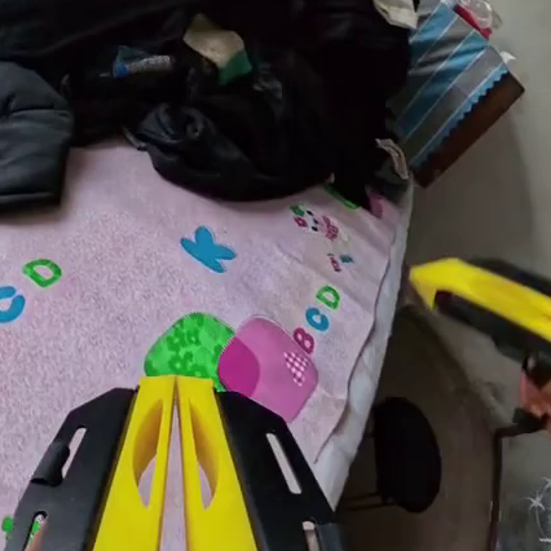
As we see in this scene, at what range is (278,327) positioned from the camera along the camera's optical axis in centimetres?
56.4

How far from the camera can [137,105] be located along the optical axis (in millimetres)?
670

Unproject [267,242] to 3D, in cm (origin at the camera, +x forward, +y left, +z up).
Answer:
(70.5, 1.4, 6.2)

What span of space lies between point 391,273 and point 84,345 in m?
0.784

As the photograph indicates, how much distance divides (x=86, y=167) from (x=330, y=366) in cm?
52.5

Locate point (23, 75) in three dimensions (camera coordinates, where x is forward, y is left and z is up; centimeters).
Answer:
(50.5, 39.1, 38.8)

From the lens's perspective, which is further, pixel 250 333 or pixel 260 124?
pixel 260 124

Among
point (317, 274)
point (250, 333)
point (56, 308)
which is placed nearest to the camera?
point (56, 308)

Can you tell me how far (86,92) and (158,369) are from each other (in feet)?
1.809

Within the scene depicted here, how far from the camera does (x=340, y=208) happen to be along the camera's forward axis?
1.006 m

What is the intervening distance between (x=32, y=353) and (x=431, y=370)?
2781 mm

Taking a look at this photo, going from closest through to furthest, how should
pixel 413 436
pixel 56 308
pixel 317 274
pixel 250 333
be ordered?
pixel 56 308 < pixel 250 333 < pixel 317 274 < pixel 413 436

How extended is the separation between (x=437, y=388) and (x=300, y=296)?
2.363 metres

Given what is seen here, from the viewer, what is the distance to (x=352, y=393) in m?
0.592

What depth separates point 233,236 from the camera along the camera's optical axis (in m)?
0.659

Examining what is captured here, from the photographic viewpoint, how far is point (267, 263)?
2.179 ft

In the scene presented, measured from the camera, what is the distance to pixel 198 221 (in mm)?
629

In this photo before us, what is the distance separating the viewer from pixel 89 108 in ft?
1.969

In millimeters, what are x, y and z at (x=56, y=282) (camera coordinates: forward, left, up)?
(394, 263, 4)

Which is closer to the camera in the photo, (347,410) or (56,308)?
(56,308)

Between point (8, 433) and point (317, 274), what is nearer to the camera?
point (8, 433)

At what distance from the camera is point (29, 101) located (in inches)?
19.34

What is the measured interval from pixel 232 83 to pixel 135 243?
452 mm
